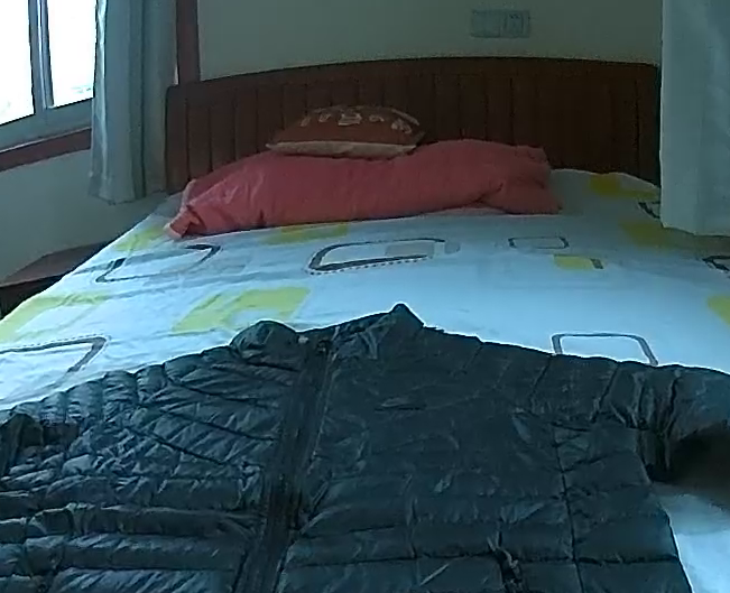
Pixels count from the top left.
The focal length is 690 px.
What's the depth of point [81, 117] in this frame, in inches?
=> 84.3 in
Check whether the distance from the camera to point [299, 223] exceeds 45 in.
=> Yes
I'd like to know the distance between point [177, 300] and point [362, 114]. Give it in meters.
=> 0.822 m
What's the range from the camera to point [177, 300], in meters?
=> 1.055 m
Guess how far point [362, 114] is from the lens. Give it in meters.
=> 1.687 m
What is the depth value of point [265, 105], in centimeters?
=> 197.1 cm
